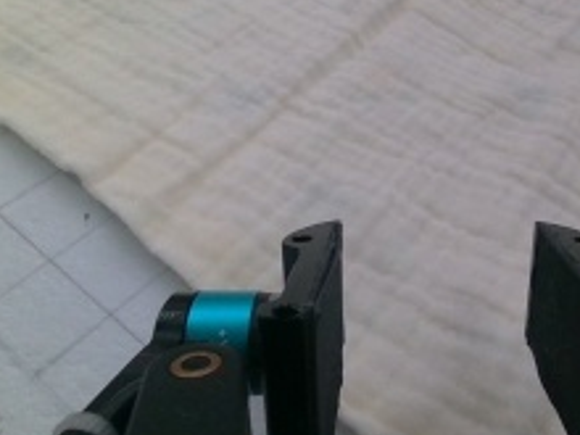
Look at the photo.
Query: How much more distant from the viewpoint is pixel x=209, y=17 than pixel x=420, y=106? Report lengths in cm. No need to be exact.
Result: About 3cm.
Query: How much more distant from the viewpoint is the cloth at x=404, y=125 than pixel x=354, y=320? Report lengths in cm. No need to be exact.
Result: About 4cm.
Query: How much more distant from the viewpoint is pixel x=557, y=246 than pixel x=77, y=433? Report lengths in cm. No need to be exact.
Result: About 2cm.
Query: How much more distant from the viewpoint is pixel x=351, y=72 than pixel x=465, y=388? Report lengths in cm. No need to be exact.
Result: About 7cm.
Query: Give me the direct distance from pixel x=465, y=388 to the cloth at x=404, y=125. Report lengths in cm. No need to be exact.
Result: About 9cm.
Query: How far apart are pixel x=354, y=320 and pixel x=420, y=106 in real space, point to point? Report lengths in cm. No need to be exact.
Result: About 8cm.
